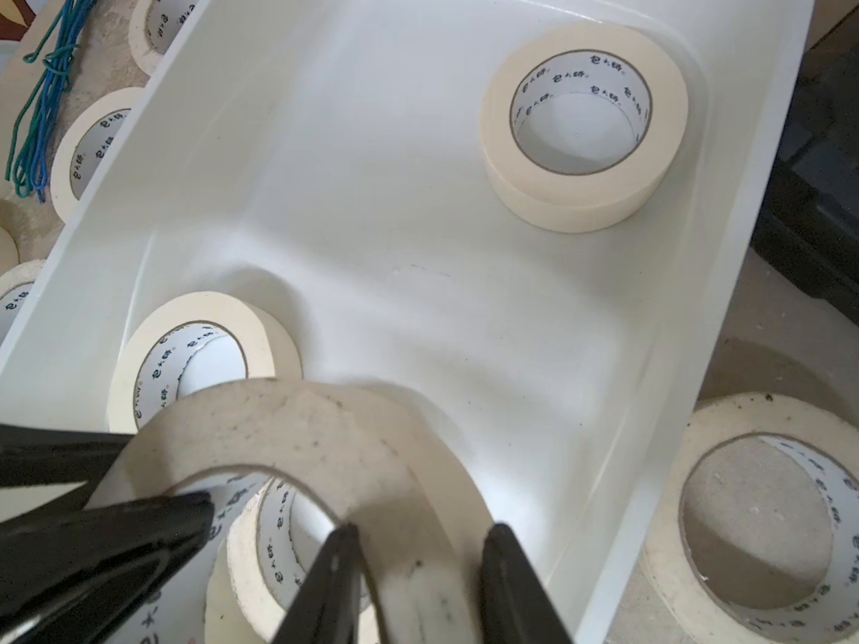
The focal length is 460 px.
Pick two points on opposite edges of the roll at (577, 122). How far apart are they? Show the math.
True size ≈ 11.5 cm
Opposite edges: (496, 74), (663, 174)
Apparent size = √((663 - 496)² + (174 - 74)²) = 195 px
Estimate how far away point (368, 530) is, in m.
0.088
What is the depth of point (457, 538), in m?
0.084
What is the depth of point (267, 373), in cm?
27.6
